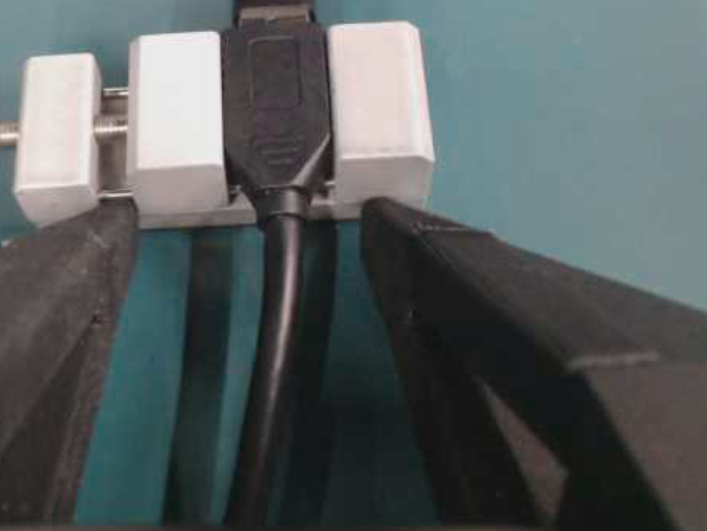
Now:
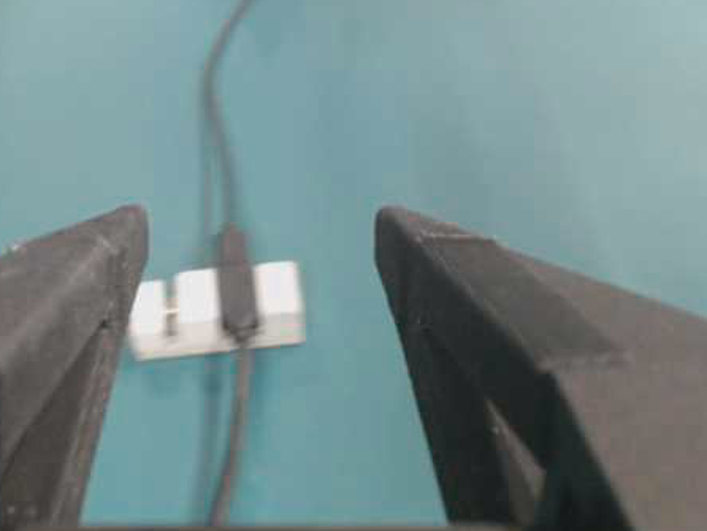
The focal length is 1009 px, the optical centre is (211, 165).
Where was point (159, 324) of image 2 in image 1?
[82, 166]
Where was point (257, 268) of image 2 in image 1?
[330, 33]
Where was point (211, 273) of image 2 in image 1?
[212, 42]
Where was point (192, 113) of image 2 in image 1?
out of view
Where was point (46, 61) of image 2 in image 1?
out of view
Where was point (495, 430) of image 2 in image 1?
on the gripper
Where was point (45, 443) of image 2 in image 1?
on the gripper
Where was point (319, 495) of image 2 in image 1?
out of view
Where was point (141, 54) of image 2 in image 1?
out of view
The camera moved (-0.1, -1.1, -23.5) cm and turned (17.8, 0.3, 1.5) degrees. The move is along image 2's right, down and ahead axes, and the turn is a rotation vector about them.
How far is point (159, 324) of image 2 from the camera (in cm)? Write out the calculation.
In image 1: (82, 166)
Lens distortion: small
With the camera's turn undone = (82, 166) rotated by (-17.8, -0.3, -1.5) degrees = (74, 494)
Parallax in y = 494 - 324 = 170 px
Pixels from centre = 494 - 165 = 329 px
Depth = (focal length * move down - pixels from centre * move ahead) / parallax = (1009 * (-1.1) - 329 * (-23.5)) / 170 = (-1109.9 - (-7731.5)) / 170 = 6621.6 / 170 = 39.0 cm
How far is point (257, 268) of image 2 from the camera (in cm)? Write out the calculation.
In image 1: (330, 33)
Lens distortion: small
With the camera's turn undone = (330, 33) rotated by (-17.8, -0.3, -1.5) degrees = (326, 346)
Parallax in y = 346 - 268 = 78 px
Pixels from centre = 346 - 165 = 181 px
Depth = (focal length * move down - pixels from centre * move ahead) / parallax = (1009 * (-1.1) - 181 * (-23.5)) / 78 = (-1109.9 - (-4253.5)) / 78 = 3143.6 / 78 = 40.3 cm
